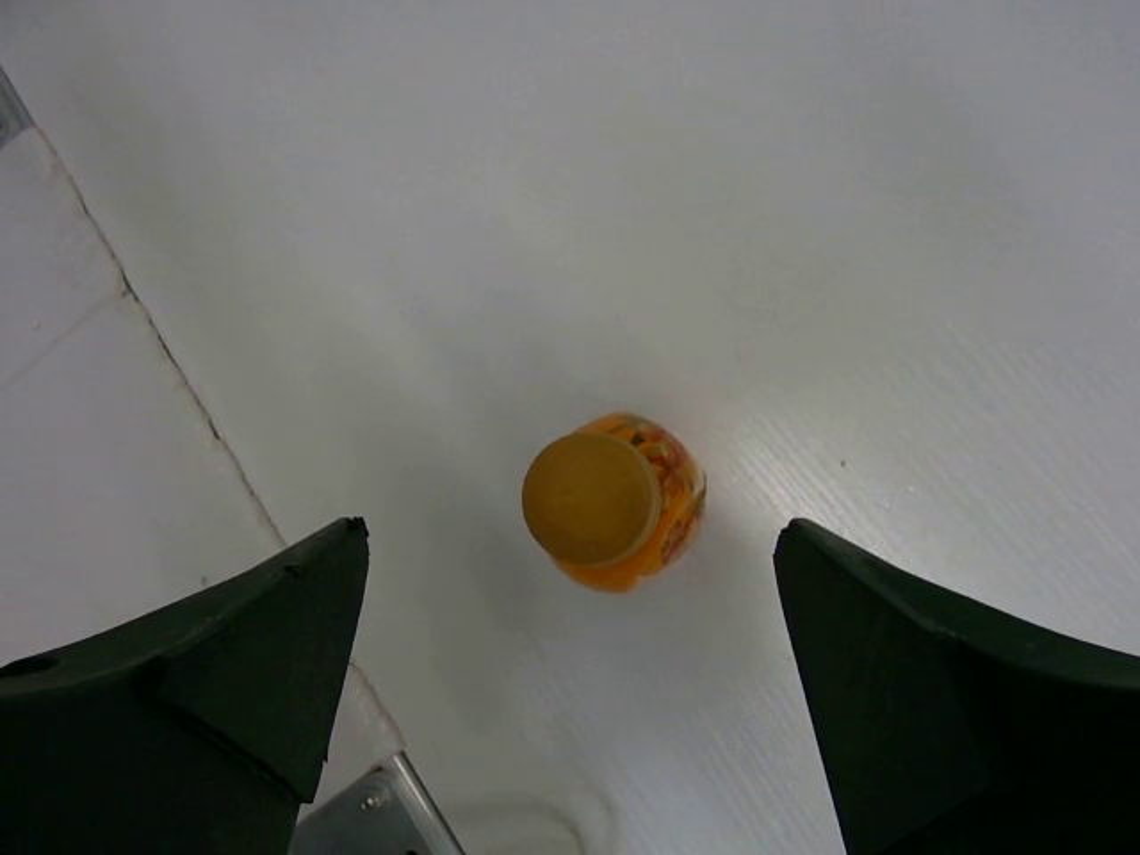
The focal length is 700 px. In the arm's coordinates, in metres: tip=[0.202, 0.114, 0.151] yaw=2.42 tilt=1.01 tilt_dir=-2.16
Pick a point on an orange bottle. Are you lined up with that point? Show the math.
Orange bottle: pixel (615, 490)
Going straight down, the gripper lands at: (610, 537)
Gap right in the image ~ 0.002 m
Gap up in the image ~ 0.013 m
Image right, in the arm's axes = (cos(yaw), sin(yaw)) = (cos(2.42), sin(2.42)) = (-0.751, 0.661)
Image up, in the arm's axes = (-sin(yaw), cos(yaw)) = (-0.661, -0.751)
Move = gap right * image right + gap up * image up = 0.002 * (-0.751, 0.661) + 0.013 * (-0.661, -0.751) = (-0.010, -0.008) m
Target = tip + move = (0.202, 0.114) + (-0.010, -0.008) = (0.192, 0.106) m
Distance to move = sqrt((-0.010)**2 + (-0.008)**2) = 0.013 m
Lined up (within 0.02 m)? 0.013 < 0.02, so yes
